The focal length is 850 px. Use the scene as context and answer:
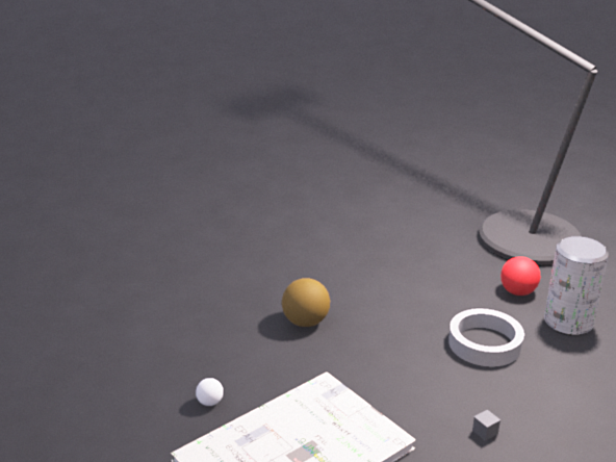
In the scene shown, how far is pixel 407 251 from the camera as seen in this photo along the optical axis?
1355 millimetres

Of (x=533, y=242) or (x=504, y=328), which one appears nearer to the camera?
(x=504, y=328)

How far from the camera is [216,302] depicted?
4.016 ft

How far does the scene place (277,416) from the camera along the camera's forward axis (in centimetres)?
99.3

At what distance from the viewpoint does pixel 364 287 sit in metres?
1.26

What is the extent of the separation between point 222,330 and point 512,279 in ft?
1.37

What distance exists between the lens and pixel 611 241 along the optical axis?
1387 mm

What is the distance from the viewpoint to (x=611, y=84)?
205.1 centimetres

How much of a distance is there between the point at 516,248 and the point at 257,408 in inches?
21.11

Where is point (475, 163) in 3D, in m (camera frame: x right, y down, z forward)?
(0.323, -0.130, 1.648)

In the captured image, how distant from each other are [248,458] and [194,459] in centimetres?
5.9

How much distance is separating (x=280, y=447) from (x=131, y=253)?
1.671 ft

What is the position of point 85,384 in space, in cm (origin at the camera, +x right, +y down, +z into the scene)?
(-27.9, 19.3, 106.1)

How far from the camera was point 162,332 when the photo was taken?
1159 mm

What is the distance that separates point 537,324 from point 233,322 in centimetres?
42.2

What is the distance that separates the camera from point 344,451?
0.95m

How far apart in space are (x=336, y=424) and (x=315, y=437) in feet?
0.11

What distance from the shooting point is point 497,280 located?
1.28 meters

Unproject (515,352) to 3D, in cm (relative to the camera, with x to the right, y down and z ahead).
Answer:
(26.9, 15.7, 110.5)
